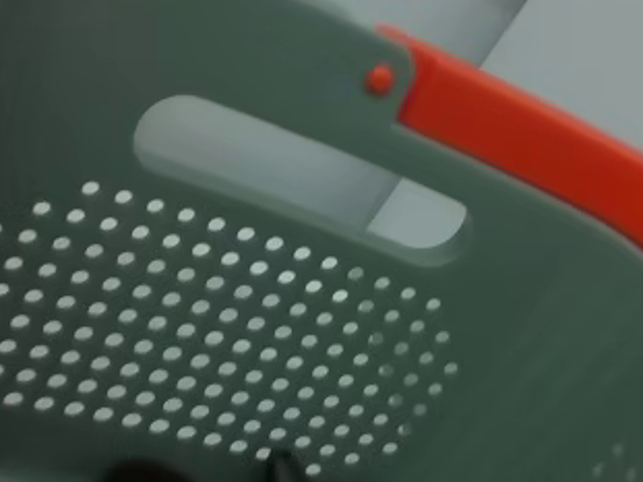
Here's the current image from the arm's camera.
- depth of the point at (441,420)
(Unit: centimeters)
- Approx. 44.8 cm
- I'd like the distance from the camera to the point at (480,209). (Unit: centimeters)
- Approx. 38.7 cm
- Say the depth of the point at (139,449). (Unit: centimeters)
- Approx. 43.3 cm
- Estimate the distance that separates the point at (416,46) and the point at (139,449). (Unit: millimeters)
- Approx. 172 mm
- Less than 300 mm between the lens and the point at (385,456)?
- No
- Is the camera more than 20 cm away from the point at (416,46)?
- Yes
